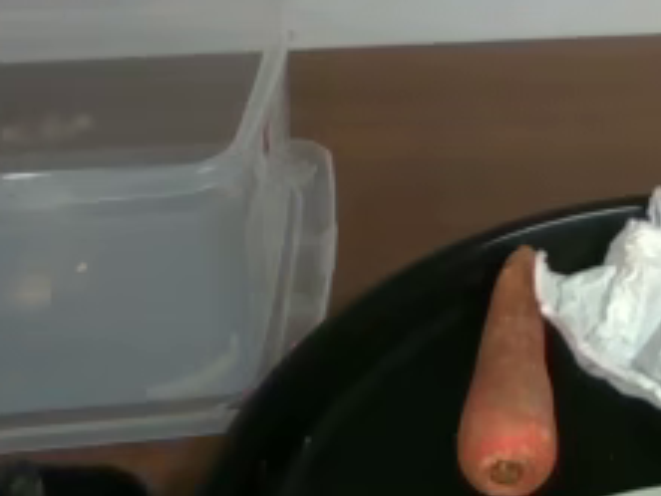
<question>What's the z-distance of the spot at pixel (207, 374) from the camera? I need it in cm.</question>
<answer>35.3cm</answer>
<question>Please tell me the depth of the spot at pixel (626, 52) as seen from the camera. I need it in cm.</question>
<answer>59.3cm</answer>
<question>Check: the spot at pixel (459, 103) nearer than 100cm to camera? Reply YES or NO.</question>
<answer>YES</answer>
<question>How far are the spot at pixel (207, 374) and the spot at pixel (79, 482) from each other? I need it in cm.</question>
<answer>7.0cm</answer>
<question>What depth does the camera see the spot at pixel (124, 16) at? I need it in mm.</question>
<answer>633mm</answer>
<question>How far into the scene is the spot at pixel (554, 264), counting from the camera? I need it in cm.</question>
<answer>39.8cm</answer>
